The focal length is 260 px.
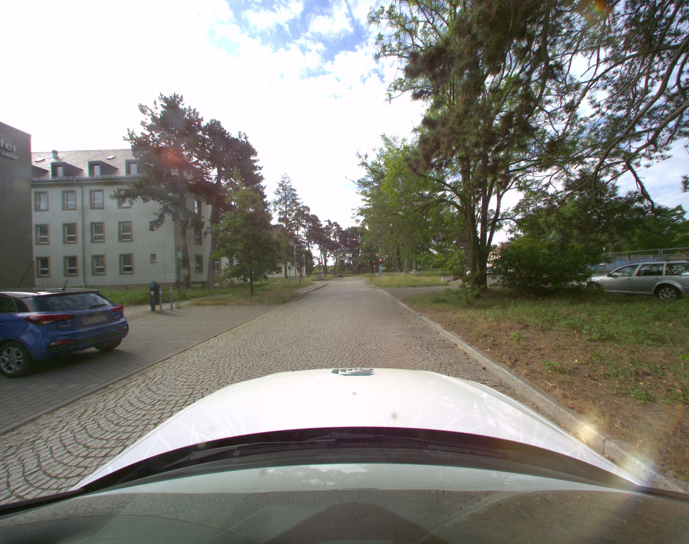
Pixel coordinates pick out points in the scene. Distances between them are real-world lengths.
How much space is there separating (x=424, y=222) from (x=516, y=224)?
487 centimetres

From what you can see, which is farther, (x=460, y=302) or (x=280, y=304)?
(x=280, y=304)

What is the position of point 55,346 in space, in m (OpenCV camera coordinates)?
(-5.29, 1.35, 4.65)

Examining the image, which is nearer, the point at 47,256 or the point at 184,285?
the point at 184,285

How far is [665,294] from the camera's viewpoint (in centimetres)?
873

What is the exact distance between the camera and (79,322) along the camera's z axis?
5000mm

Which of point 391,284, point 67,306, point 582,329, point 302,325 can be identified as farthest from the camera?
point 391,284

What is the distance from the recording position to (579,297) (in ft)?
30.9

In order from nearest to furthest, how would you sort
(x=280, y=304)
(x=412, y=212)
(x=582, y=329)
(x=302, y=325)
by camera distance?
(x=582, y=329), (x=302, y=325), (x=412, y=212), (x=280, y=304)

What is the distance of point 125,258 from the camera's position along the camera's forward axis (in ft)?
105

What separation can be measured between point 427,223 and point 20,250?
74.6 ft

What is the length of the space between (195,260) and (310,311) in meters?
26.4

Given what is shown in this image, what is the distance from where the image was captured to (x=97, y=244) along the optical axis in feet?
89.6

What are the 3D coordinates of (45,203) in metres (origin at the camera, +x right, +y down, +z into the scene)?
(-33.70, -7.31, 28.56)

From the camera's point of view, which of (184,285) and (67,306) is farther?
(184,285)

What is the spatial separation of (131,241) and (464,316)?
109ft

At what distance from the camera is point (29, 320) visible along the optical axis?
179 inches

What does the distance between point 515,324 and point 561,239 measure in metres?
5.96

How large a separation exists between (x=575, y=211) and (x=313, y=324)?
363 inches

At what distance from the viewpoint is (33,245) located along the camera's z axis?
1523cm

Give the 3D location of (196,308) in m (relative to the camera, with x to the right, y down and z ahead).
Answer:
(-7.76, 1.90, 13.04)

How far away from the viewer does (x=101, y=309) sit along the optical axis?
5.36 metres

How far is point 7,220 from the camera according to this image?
14150mm
